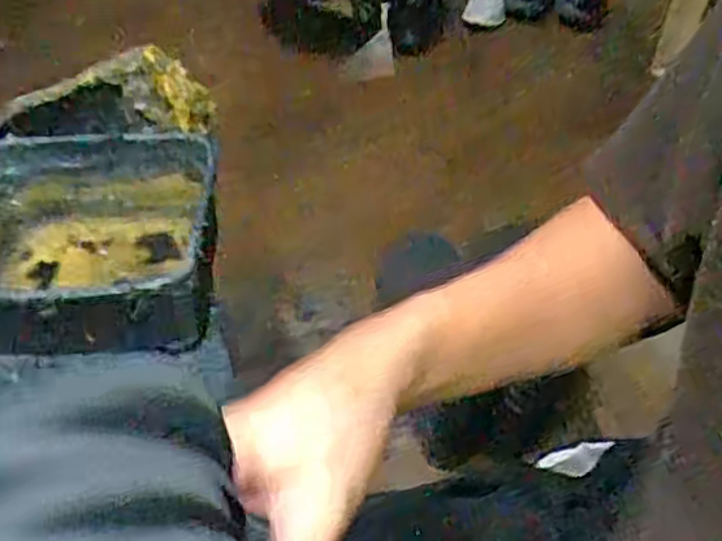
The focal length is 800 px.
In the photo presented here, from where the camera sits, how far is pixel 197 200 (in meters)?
0.643

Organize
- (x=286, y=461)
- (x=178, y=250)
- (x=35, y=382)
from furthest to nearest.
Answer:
(x=178, y=250)
(x=35, y=382)
(x=286, y=461)

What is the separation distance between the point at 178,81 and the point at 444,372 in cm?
41.5

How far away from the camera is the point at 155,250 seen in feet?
2.008

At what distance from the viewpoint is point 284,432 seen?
325mm

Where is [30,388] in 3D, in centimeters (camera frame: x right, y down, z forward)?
(-22.7, 8.1, 53.8)

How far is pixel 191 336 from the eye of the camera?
1.869 feet

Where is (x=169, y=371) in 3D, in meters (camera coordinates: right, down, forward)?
(-0.136, 0.072, 0.562)

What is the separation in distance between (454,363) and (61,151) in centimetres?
39.0

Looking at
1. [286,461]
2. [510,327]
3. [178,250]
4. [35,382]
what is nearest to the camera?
[286,461]

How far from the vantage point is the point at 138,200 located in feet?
2.103

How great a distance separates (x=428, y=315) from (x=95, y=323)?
10.96 inches

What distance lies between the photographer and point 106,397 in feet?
1.800

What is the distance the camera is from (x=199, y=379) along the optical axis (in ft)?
1.864

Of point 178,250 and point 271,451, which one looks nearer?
point 271,451

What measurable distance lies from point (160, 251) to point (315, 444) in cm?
33.6

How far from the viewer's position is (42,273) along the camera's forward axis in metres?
0.595

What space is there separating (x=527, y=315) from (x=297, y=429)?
0.139m

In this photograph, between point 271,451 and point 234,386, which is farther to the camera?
point 234,386

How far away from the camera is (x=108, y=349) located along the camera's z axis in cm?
55.6

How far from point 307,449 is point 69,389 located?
0.292 metres

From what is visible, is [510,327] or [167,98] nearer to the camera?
[510,327]

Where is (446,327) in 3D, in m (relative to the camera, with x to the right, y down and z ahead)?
(0.040, 0.026, 0.376)
